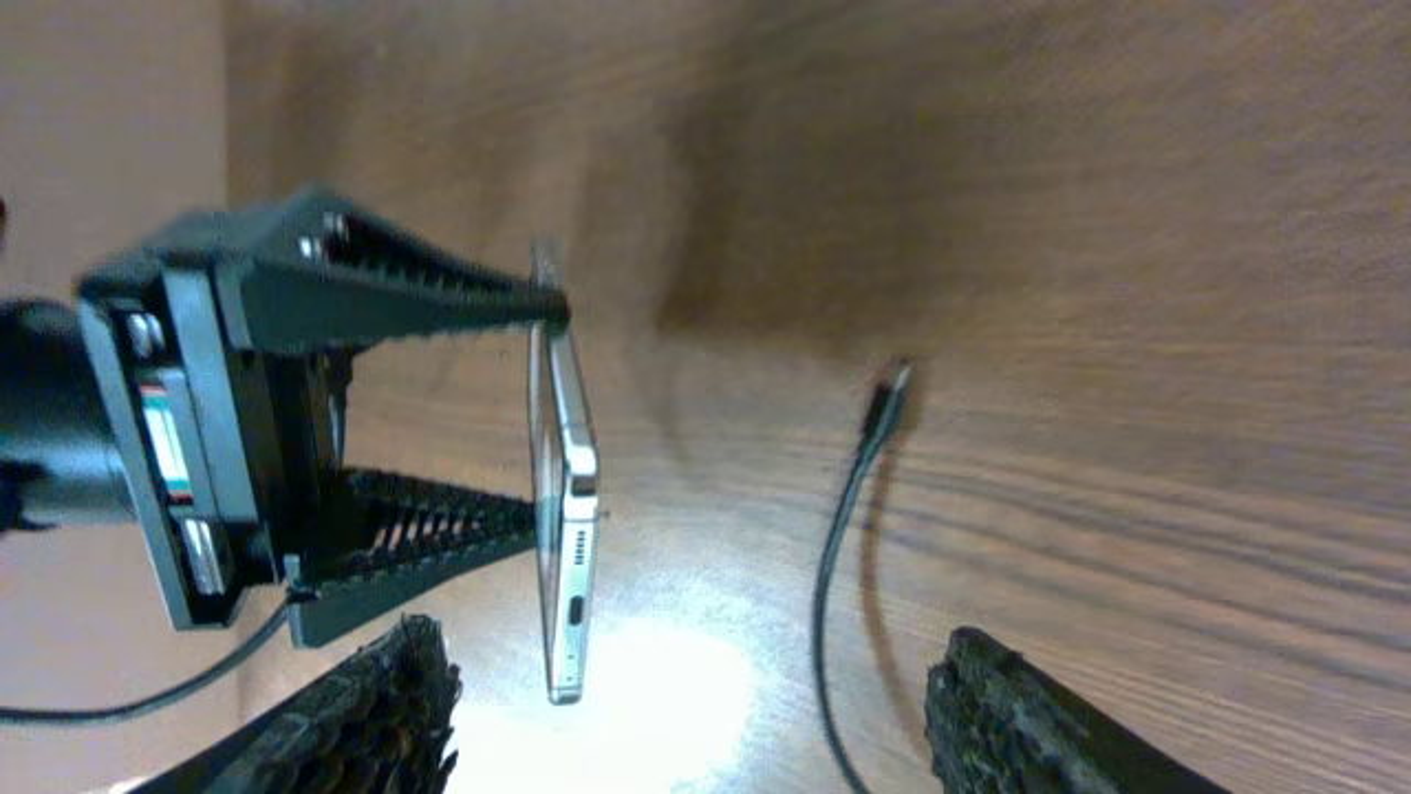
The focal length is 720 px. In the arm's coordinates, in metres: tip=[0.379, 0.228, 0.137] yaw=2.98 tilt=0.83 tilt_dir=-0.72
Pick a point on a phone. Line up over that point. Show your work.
Phone: pixel (561, 428)
Where the gripper would land: (1049, 508)
Offset right in the image ≈ -0.061 m
Offset up in the image ≈ 0.026 m
Image right, in the arm's axes = (cos(yaw), sin(yaw)) = (cos(2.98), sin(2.98)) = (-0.987, 0.161)
Image up, in the arm's axes = (-sin(yaw), cos(yaw)) = (-0.161, -0.987)
Move = offset right · image right + offset up · image up = -0.061 · (-0.987, 0.161) + 0.026 · (-0.161, -0.987) = (0.056, -0.035) m
Goal = tip + move = (0.379, 0.228) + (0.056, -0.035) = (0.435, 0.193) m
Distance to move = √(0.056² + (-0.035)²) = 0.066 m
Lined up before the move (within 0.02 m)? 0.066 ≥ 0.02, so no
